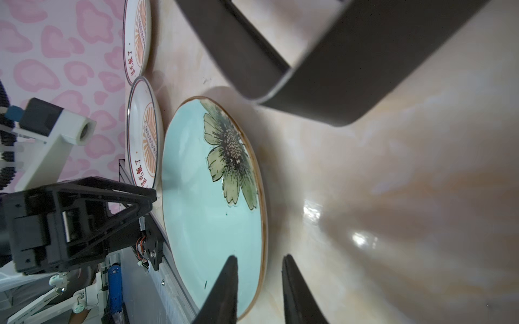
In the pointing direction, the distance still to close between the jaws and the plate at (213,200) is 8.9 centimetres.
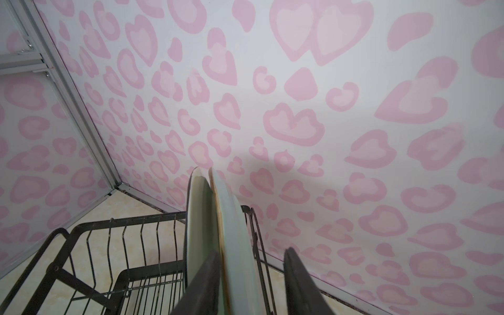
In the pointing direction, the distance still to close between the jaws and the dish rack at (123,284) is 15.7 centimetres.
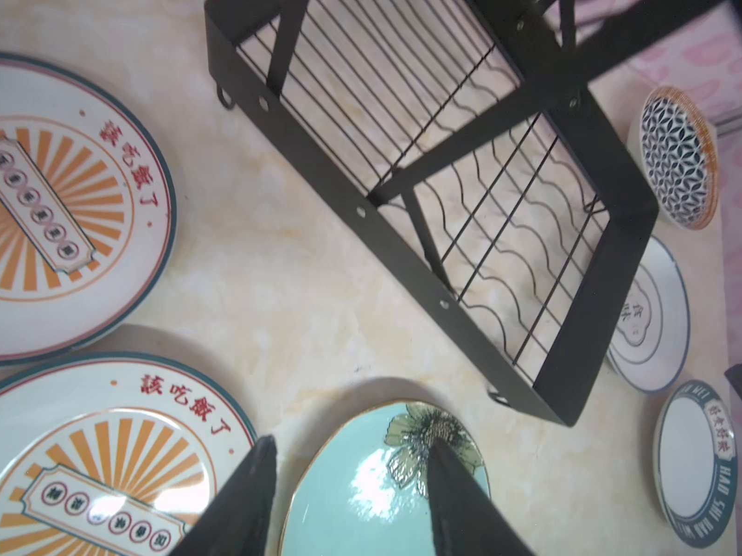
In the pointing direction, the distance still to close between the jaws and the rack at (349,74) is 28.0 centimetres.
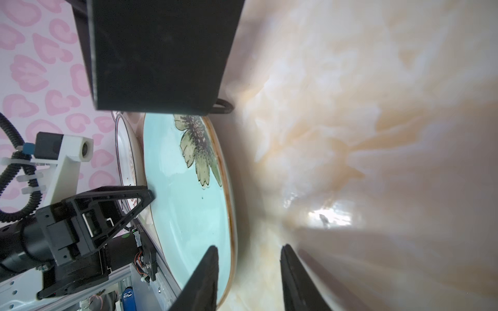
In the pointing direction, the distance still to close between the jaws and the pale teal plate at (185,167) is 9.0 centimetres.
